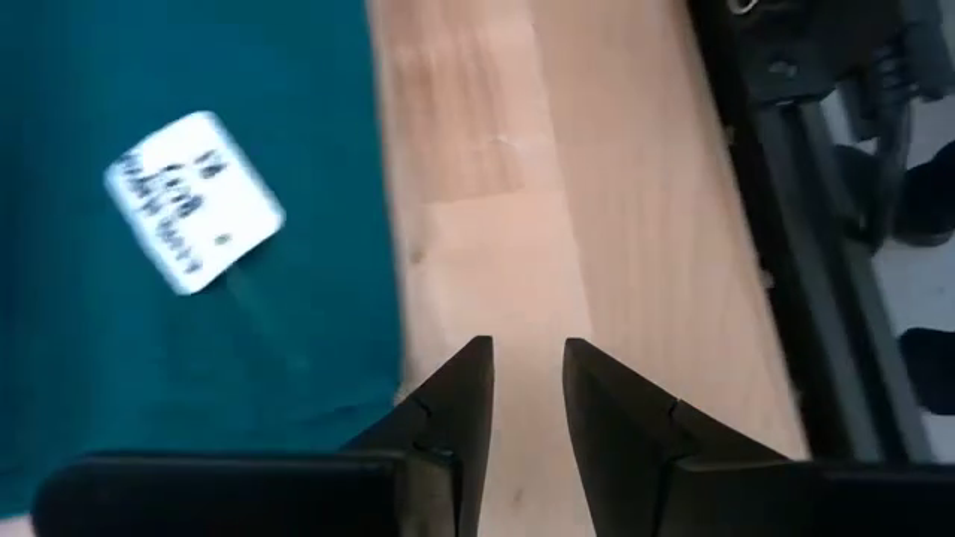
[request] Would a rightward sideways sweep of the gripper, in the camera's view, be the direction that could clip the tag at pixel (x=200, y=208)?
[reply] no
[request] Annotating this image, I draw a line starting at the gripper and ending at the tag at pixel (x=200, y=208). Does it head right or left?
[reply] left
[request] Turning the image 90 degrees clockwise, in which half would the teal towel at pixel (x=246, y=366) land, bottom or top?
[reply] top
